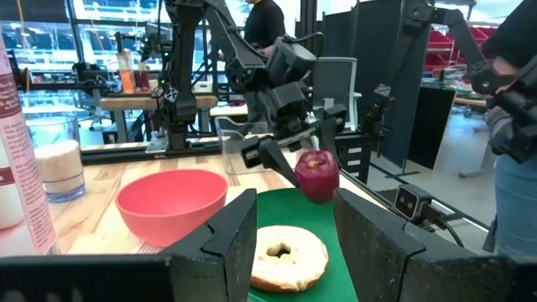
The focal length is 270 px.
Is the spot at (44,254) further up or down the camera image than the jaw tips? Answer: The spot at (44,254) is further down in the camera image.
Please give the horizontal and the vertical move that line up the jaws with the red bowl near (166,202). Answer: Correction is 0.178 meters left and 0.165 meters down.
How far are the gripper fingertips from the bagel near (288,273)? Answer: Looks like 0.213 meters.
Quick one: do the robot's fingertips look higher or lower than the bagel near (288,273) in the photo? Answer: In the photo, the robot's fingertips appear higher than the bagel near (288,273).
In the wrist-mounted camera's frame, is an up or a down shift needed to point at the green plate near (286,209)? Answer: Camera frame says down.
